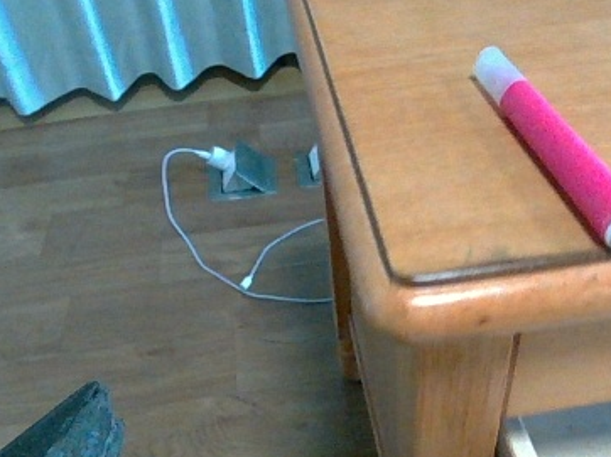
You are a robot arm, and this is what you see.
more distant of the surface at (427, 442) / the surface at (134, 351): The surface at (134, 351).
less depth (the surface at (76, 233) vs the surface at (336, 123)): The surface at (336, 123).
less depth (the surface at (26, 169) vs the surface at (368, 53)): The surface at (368, 53).
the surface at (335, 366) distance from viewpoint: 0.863 metres.
